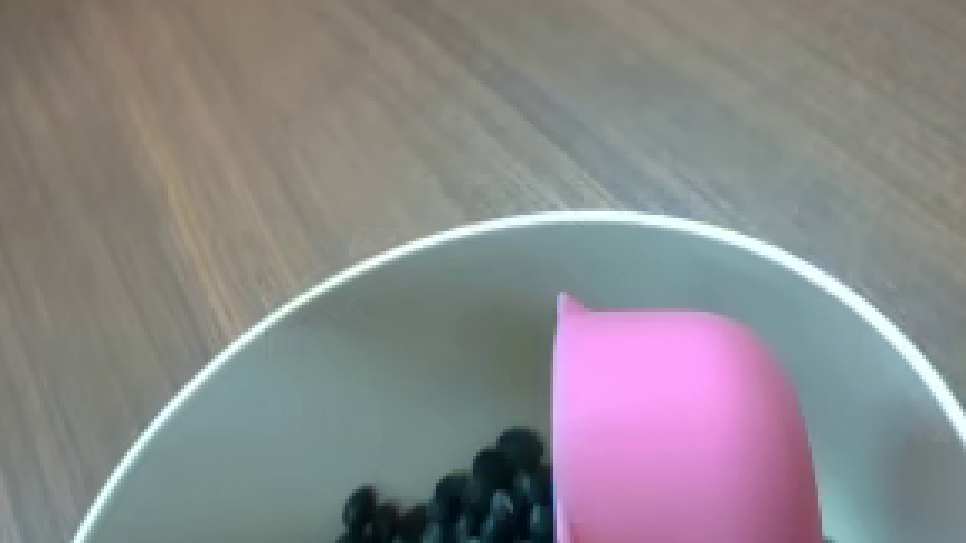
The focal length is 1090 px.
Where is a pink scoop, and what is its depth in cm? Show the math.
Pixel: (685, 464)
Endpoints: (557, 542), (818, 533)
Size in the image = √((818 - 557)² + (542 - 533)²) = 261 px
Physical size ≈ 3.6 cm
Distance = focal length × physical size / size in the image = 1090 × 3.6 / 261 = 15.0 cm
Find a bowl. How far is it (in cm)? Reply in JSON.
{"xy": [377, 380], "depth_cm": 24.1}
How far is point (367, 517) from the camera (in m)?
0.246
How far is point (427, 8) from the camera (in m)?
0.469
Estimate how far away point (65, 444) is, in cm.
37.6
